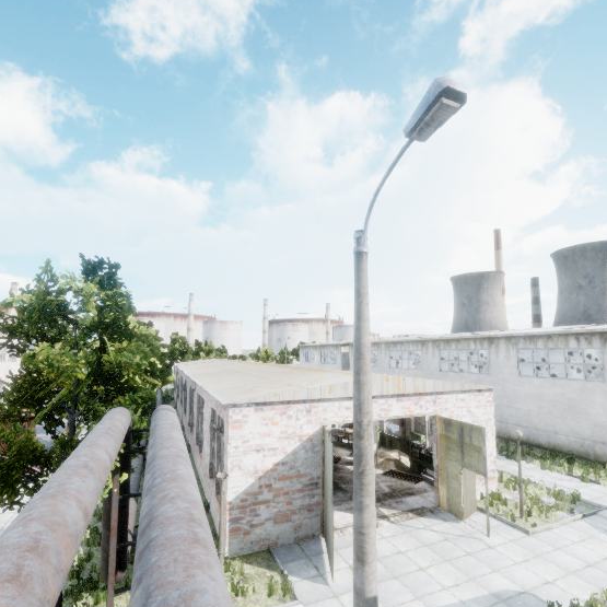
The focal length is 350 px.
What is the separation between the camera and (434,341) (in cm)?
3356

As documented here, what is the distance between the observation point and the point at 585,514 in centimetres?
1344

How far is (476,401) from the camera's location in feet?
52.2

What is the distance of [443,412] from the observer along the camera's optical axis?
15.1 metres

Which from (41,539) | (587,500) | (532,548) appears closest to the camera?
(41,539)

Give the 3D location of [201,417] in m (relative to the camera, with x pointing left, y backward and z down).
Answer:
(5.69, -19.58, 6.54)

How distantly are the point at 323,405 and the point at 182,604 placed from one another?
11.6m

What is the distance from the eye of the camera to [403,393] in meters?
14.2

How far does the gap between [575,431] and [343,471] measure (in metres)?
15.4

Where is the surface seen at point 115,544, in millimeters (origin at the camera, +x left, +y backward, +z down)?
(4371, -8009, 5663)

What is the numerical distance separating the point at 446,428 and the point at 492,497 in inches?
181

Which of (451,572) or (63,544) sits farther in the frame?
(451,572)

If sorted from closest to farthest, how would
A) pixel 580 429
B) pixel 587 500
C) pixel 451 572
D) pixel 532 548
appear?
pixel 451 572 → pixel 532 548 → pixel 587 500 → pixel 580 429

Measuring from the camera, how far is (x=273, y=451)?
12.1 metres

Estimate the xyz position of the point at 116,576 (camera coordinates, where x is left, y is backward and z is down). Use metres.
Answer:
(4.58, -8.40, 6.78)

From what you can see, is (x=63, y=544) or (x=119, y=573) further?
(x=119, y=573)

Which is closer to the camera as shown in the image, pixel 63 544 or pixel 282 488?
pixel 63 544

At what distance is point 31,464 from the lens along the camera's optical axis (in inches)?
330

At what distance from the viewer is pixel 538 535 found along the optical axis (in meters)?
12.2

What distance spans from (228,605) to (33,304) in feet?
29.0

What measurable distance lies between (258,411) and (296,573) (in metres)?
4.99

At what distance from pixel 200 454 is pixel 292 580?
34.7 feet

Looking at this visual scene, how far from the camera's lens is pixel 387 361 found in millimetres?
40406
